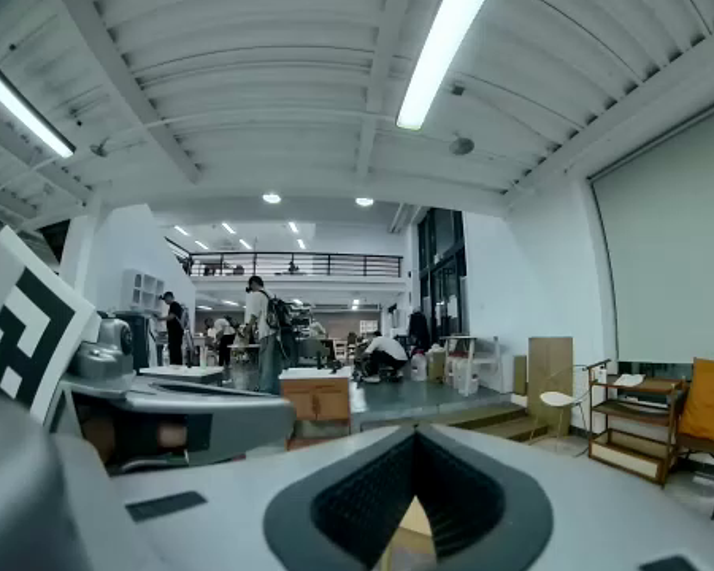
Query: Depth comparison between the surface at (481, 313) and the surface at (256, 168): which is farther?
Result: the surface at (481, 313)
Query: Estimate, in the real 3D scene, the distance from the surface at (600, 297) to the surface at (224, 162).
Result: ~401cm
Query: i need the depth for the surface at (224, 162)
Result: ~246cm
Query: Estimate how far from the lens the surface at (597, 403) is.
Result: ~123cm
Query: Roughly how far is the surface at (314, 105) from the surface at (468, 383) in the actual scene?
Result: ~333cm
